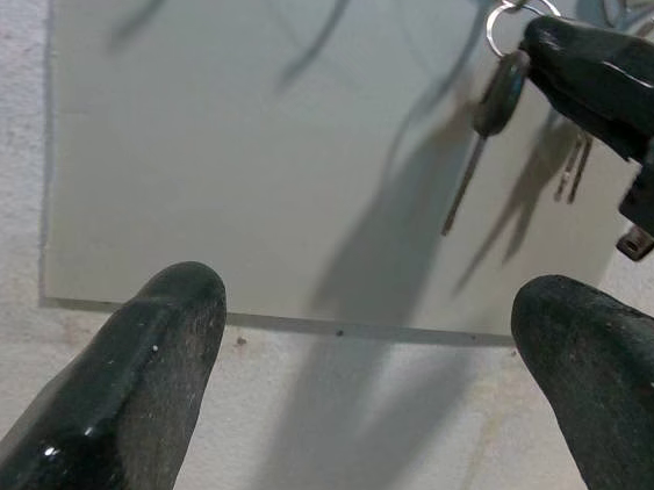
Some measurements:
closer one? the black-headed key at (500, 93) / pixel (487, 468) black-headed key at (500, 93)
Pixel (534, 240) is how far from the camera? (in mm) 249
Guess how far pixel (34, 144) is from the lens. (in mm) 187
